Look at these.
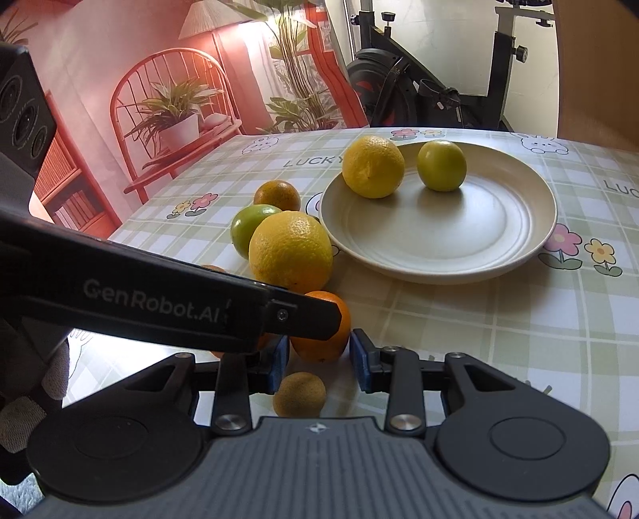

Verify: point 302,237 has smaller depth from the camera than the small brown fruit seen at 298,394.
No

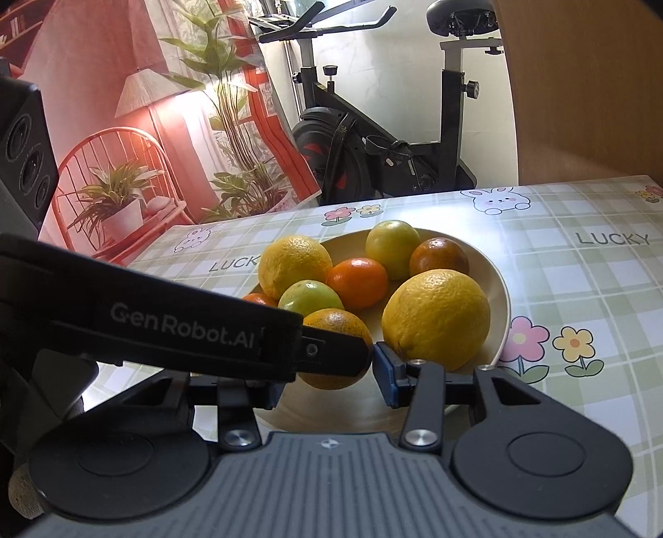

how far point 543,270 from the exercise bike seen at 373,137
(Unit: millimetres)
710

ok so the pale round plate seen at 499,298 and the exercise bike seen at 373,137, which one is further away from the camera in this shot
exercise bike

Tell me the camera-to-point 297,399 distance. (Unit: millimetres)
165

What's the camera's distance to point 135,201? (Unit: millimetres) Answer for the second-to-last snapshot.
775

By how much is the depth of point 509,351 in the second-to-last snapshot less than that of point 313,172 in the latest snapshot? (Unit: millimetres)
1101

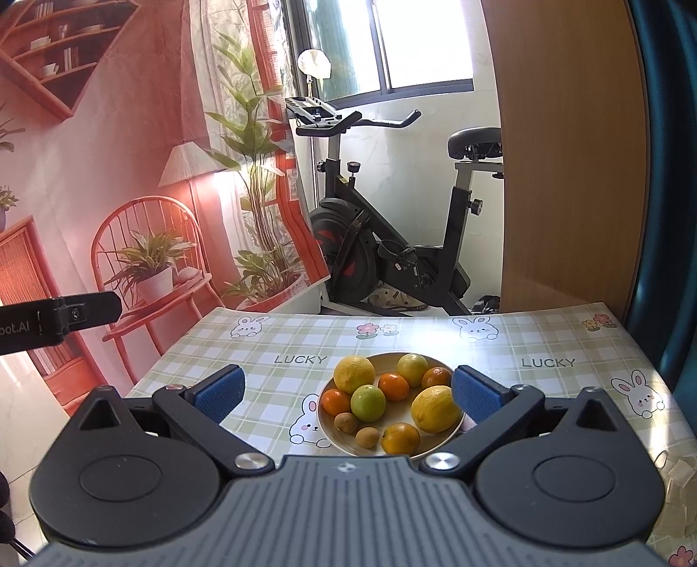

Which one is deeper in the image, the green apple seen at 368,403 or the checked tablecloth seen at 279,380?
checked tablecloth

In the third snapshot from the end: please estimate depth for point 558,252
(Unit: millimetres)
162

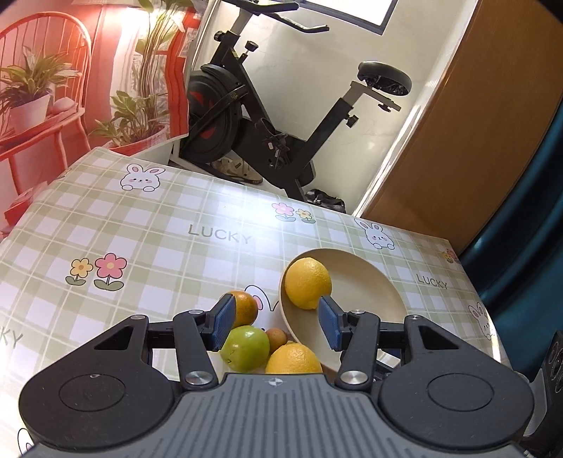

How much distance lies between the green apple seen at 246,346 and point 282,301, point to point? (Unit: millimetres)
78

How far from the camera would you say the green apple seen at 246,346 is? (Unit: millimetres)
216

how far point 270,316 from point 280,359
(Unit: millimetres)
82

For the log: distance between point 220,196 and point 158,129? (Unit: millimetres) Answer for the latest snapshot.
733

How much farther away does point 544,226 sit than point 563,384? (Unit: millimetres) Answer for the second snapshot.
115

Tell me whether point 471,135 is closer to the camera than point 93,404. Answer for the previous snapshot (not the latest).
No

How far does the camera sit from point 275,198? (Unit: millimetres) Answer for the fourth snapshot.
474

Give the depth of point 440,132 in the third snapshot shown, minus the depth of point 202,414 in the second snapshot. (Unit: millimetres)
1005

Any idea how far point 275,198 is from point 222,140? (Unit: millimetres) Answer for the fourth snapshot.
768

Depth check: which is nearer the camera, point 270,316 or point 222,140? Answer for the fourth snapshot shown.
point 270,316

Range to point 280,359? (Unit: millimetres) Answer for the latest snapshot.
213

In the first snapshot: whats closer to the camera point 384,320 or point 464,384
point 464,384

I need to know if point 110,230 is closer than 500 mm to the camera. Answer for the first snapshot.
No

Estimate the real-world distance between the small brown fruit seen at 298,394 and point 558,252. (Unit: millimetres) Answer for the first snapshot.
197

